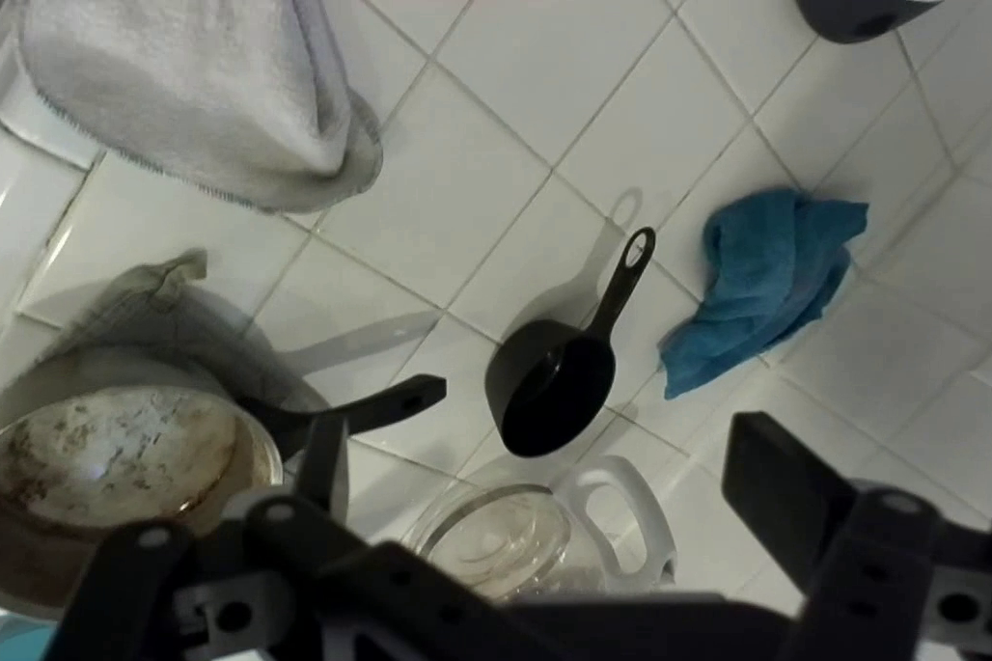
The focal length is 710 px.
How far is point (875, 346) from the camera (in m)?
0.597
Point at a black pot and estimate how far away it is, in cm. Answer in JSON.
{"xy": [554, 392], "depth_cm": 55.2}
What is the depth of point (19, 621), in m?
0.482
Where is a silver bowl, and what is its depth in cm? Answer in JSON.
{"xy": [105, 473], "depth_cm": 42.7}
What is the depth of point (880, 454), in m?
0.571
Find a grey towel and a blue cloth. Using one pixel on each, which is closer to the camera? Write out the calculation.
Grey towel: pixel (201, 96), depth ≈ 33.6 cm
Blue cloth: pixel (761, 280), depth ≈ 51.4 cm
Compare the depths: 33.6 < 51.4
Closer: grey towel
